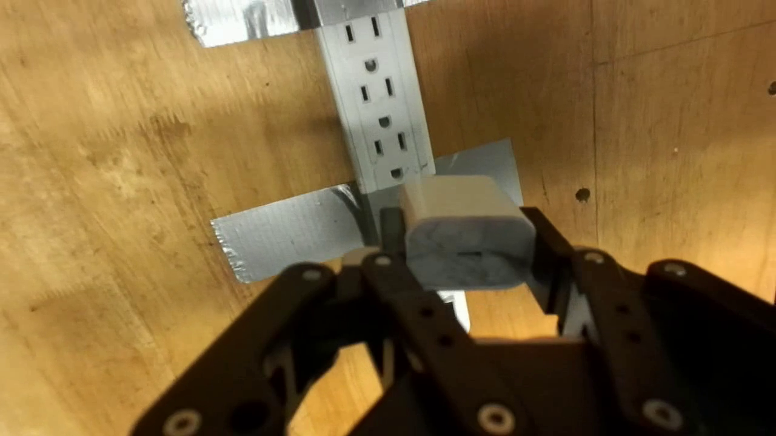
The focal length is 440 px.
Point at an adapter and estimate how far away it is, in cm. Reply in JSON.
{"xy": [467, 224], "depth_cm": 14.6}
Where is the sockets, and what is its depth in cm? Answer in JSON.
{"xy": [385, 122], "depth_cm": 23.8}
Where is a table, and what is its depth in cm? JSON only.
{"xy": [181, 120], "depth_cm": 24.6}
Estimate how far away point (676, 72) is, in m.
0.279
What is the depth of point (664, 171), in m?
0.302
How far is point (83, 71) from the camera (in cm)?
23.2
